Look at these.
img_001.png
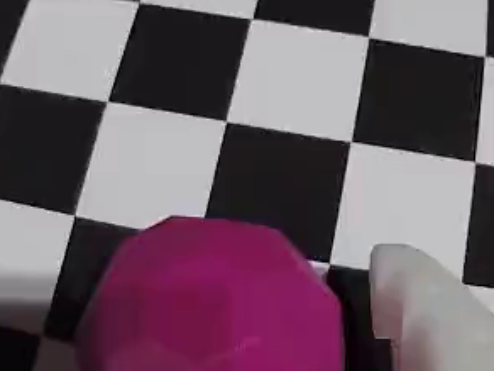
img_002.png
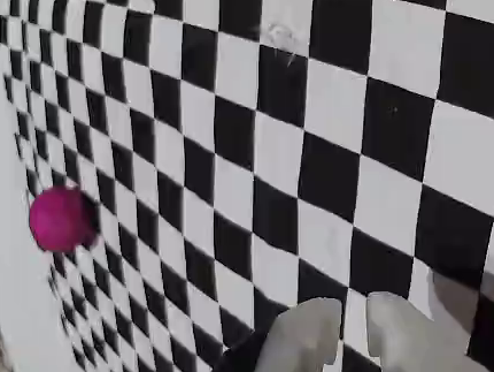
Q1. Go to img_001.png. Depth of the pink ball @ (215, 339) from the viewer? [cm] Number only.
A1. 10.3

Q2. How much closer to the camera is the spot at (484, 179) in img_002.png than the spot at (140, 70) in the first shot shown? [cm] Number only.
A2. 2.7

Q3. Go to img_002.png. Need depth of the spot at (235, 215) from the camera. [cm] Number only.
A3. 20.4

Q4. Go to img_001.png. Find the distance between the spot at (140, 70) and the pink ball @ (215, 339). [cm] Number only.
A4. 6.4

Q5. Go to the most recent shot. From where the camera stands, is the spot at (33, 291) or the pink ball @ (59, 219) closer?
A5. pink ball @ (59, 219)

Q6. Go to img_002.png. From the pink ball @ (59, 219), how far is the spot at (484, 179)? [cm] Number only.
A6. 22.2

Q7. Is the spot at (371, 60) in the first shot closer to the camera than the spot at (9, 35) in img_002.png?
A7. Yep

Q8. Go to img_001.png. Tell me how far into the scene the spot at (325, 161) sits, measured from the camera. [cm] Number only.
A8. 14.5

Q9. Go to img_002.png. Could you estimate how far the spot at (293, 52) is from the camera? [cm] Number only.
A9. 16.2

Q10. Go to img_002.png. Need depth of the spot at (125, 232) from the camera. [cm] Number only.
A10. 28.2

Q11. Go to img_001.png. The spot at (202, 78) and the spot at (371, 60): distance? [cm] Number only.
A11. 2.8

